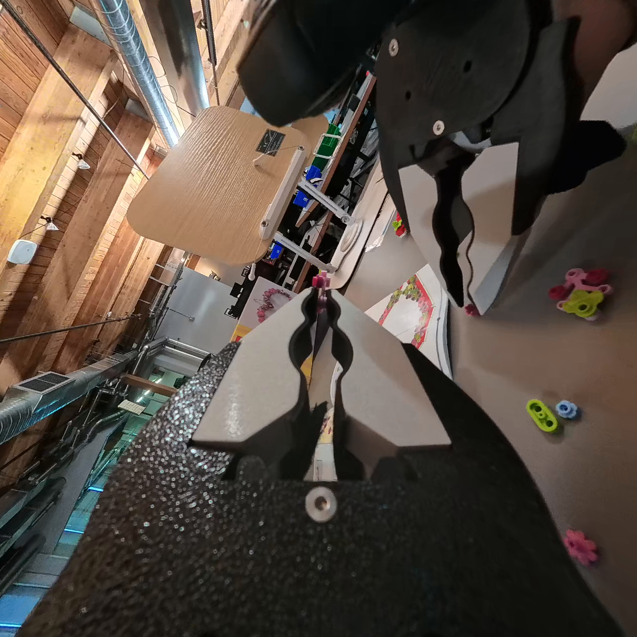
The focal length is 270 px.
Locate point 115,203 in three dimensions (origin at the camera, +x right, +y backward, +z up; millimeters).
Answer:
(-2899, -3826, 1641)

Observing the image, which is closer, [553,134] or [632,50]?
[553,134]

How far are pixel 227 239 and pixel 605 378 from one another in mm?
452

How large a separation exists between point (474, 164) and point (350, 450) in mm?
139

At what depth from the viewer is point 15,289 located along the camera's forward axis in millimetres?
3314

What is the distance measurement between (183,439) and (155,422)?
10 millimetres

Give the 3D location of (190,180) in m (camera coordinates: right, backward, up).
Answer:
(-0.227, -0.473, 0.244)

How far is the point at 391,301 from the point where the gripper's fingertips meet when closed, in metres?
0.172

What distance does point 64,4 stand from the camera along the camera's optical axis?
2.453m

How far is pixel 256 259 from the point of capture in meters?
0.435

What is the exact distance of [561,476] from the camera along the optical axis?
115mm

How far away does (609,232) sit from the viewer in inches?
5.40

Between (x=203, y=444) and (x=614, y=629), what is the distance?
0.077m

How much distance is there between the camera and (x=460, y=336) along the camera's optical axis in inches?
7.72

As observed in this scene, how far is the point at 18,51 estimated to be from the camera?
227.3 centimetres

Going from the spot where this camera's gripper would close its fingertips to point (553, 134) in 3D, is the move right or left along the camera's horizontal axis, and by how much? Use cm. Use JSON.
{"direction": "right", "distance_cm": 8.9}

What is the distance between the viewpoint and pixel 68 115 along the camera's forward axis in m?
2.618

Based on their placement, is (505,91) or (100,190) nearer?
(505,91)

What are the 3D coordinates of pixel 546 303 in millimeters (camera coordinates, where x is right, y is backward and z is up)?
(129, -151, 9)

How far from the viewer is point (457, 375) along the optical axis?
0.184 meters

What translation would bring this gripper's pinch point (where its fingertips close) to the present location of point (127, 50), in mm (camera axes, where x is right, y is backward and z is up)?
(-1672, -2192, 2335)

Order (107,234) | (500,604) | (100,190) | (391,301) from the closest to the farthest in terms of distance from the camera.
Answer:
1. (500,604)
2. (391,301)
3. (100,190)
4. (107,234)

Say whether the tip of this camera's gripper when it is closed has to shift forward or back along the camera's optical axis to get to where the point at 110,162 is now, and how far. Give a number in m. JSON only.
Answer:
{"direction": "forward", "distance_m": 3.590}

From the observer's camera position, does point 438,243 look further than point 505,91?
Yes

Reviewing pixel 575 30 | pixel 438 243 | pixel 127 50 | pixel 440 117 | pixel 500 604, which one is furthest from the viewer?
pixel 127 50

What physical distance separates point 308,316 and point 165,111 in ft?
14.460

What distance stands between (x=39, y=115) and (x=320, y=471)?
4.078m
